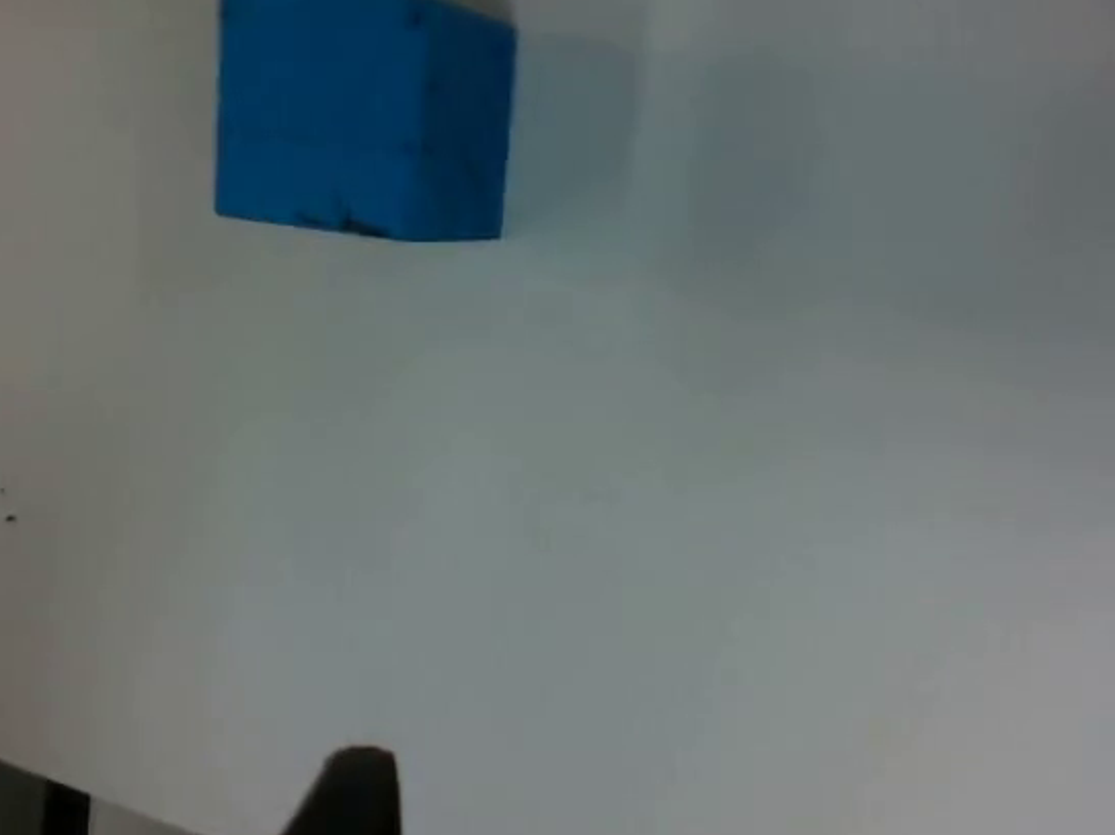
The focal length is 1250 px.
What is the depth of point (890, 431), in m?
0.275
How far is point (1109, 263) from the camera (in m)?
0.253
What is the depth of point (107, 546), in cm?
36.9
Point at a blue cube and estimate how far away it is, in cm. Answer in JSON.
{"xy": [364, 117], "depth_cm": 26.1}
